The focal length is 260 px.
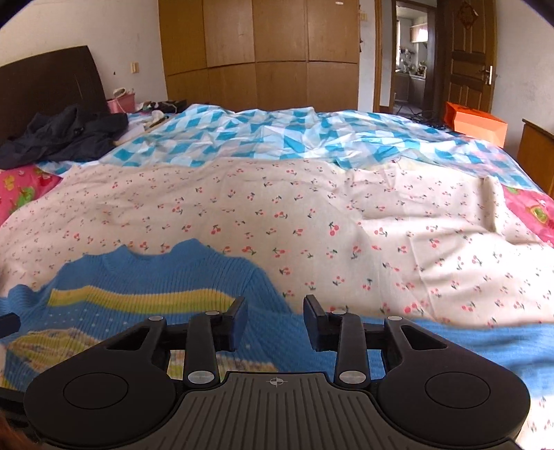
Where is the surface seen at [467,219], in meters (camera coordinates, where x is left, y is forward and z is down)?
(-0.311, 0.341, -0.033)

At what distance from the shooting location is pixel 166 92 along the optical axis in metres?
1.923

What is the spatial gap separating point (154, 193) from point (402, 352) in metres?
0.495

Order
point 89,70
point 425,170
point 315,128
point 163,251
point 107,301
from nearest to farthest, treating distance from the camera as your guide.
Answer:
point 107,301 → point 163,251 → point 425,170 → point 315,128 → point 89,70

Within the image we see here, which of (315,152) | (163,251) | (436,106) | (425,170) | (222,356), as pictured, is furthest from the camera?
(436,106)

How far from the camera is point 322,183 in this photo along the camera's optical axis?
17.36 inches

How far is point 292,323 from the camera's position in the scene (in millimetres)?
201

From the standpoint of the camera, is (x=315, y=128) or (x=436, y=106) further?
(x=436, y=106)

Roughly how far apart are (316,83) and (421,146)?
1605 mm

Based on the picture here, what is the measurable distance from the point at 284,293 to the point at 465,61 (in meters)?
2.760

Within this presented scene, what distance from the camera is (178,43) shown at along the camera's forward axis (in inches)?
63.75

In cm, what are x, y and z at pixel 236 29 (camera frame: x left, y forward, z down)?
(32.9, 153.7, -166.6)

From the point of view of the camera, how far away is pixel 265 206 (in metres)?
0.368

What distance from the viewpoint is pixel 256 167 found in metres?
0.445

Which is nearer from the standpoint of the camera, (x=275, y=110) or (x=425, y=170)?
(x=425, y=170)

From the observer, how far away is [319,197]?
34.0 centimetres

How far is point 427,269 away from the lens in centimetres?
26.5

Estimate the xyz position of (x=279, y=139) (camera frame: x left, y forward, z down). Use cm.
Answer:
(-0.5, 59.8, -24.2)

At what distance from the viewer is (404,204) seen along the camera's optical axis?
1.186ft

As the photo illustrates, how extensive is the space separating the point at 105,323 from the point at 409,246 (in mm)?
365

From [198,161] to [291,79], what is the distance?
167.9 centimetres

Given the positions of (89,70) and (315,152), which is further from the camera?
(89,70)

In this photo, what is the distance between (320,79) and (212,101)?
930 millimetres
